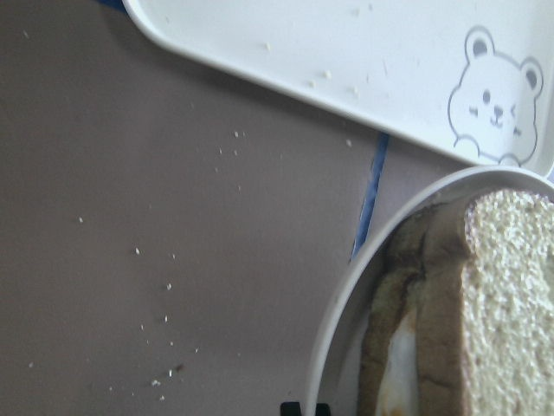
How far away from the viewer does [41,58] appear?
20.9cm

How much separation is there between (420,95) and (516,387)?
0.229 metres

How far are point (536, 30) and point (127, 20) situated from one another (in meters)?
0.348

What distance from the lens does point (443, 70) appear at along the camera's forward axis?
31.7 cm

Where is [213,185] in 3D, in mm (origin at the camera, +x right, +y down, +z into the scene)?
(-40, -15, 250)

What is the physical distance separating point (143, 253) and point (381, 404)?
15.5cm

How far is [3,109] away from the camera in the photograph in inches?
8.02

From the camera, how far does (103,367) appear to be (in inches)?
9.07

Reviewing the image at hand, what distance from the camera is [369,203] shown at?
0.980 feet

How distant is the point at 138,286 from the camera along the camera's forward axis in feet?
0.773

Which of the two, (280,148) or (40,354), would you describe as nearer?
(40,354)

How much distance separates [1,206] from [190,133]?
0.106 m

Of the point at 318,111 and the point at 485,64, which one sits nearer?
the point at 318,111

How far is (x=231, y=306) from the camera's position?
10.24 inches

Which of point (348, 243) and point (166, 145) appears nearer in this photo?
point (166, 145)

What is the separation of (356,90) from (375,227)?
10.1 cm

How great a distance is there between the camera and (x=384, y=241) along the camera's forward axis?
0.177 meters

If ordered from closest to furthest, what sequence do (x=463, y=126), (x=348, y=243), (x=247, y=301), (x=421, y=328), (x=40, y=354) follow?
(x=421, y=328) → (x=40, y=354) → (x=247, y=301) → (x=348, y=243) → (x=463, y=126)

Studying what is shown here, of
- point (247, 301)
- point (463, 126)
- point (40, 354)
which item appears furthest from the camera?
point (463, 126)

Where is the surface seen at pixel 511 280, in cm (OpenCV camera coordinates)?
(8.4, 2.5, 14.4)

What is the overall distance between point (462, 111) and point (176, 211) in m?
0.243

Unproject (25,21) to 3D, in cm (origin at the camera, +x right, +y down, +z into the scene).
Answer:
(-12.9, -9.7, 20.5)

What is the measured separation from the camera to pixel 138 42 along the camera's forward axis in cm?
22.7
